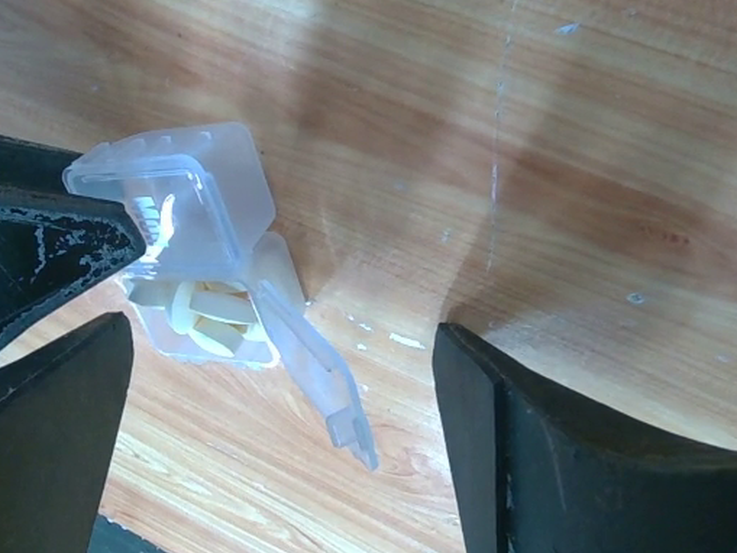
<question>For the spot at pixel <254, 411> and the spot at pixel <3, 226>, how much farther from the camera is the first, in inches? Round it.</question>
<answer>That's about 4 inches.</answer>
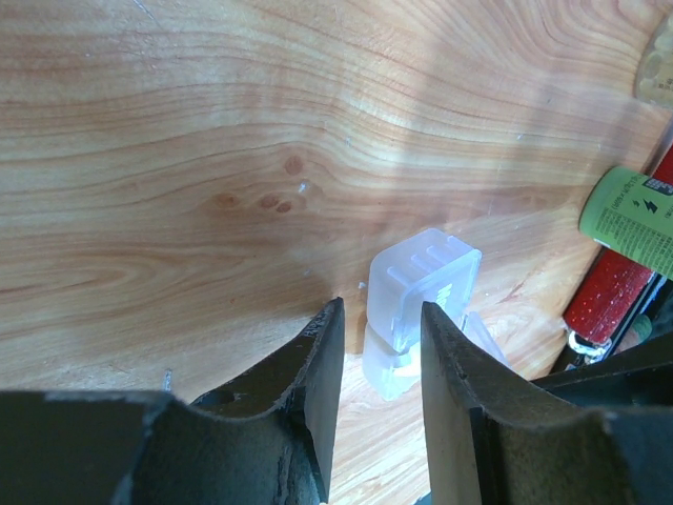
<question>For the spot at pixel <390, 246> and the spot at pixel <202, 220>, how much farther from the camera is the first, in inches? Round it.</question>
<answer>That's about 2 inches.</answer>
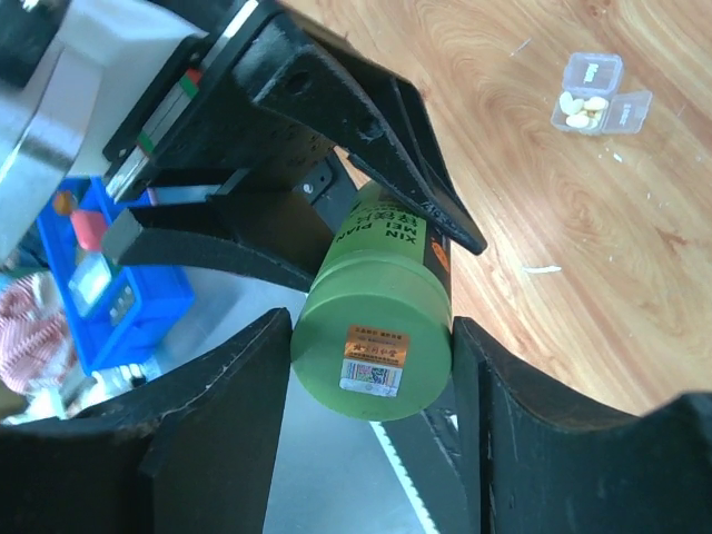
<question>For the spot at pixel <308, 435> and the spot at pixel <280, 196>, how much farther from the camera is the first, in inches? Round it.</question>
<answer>That's about 14 inches.</answer>
